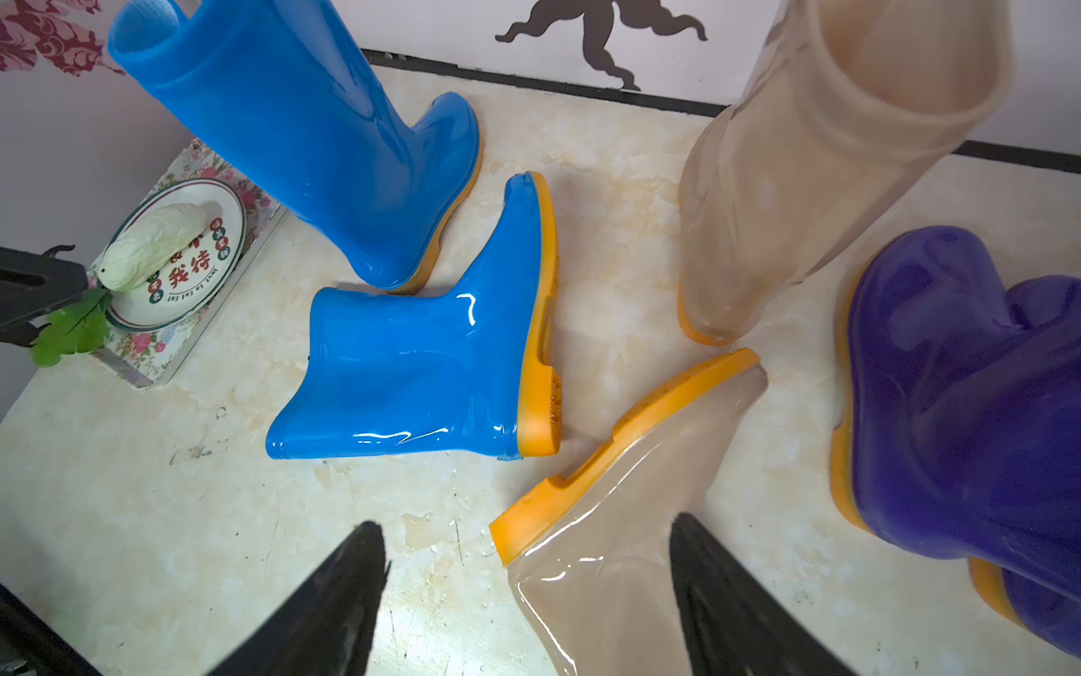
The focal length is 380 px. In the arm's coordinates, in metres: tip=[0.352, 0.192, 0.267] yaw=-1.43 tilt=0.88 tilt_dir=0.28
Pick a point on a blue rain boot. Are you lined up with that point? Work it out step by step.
Blue rain boot: pixel (260, 74)
Where the gripper would land if lowered straight down: (573, 513)
Gap right in the picture ≈ -0.144 m
Gap up in the picture ≈ 0.198 m
Picture right, in the arm's axes = (cos(yaw), sin(yaw)) = (cos(-1.43), sin(-1.43)) = (0.140, -0.990)
Picture up, in the arm's axes = (-sin(yaw), cos(yaw)) = (0.990, 0.140)
Move = gap right * picture right + gap up * picture up = -0.144 * (0.140, -0.990) + 0.198 * (0.990, 0.140) = (0.176, 0.170) m
New position = tip + move = (0.352, 0.192) + (0.176, 0.170) = (0.528, 0.362) m
Distance to move = sqrt(0.176^2 + 0.170^2) = 0.245 m
Lined up (within 0.02 m)? 0.245 >= 0.02, so no
